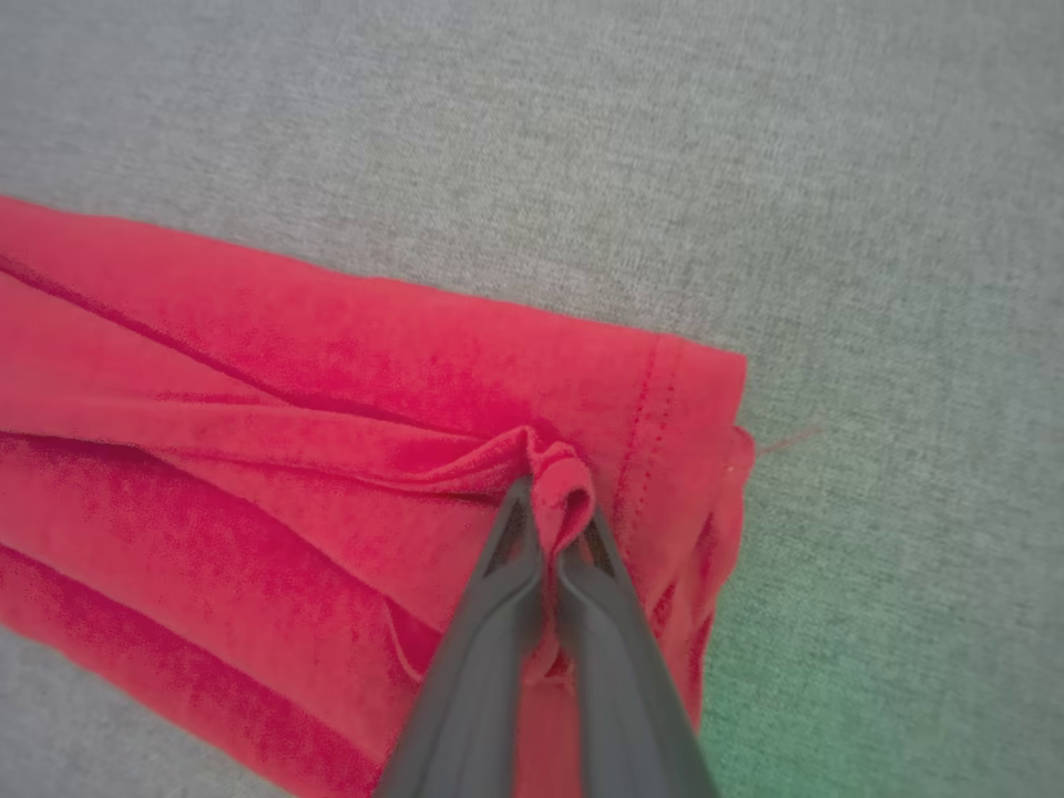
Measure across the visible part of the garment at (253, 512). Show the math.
True span ≈ 10.3 cm
Edge pixels: (205, 738), (306, 264)
Span in the image = sqrt((306 - 205)^2 + (738 - 264)^2) = 485 px
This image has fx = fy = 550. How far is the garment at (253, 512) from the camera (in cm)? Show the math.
Distance from the camera = focal length * true span / span in the image = 550 * 10.3 / 485 = 11.7 cm
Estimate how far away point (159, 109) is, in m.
0.155
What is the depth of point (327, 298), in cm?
11.9
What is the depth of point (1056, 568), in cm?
10.7
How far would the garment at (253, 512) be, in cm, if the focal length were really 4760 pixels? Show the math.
Distance from the camera = focal length * true span / span in the image = 4760 * 10.3 / 485 = 101.1 cm
